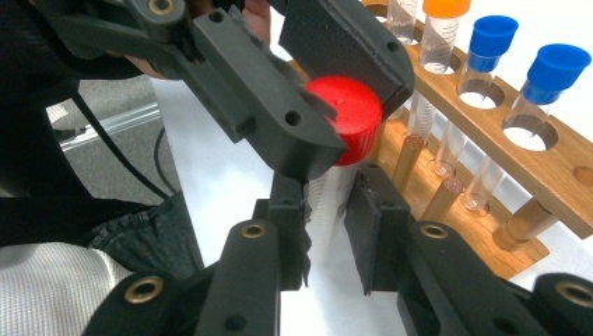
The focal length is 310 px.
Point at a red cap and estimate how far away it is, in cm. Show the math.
Location: (347, 94)
Opposite edges: (336, 75), (366, 154)
Apparent size = √((366 − 336)² + (154 − 75)²) = 85 px
Actual size ≈ 2.1 cm
Distance = focal length × actual size / apparent size = 310 × 2.1 / 85 = 7.7 cm
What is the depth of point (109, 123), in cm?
123.9
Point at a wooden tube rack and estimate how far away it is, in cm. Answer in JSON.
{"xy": [553, 171], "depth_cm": 12.6}
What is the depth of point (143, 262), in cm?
27.7
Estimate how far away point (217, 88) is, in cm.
6.7
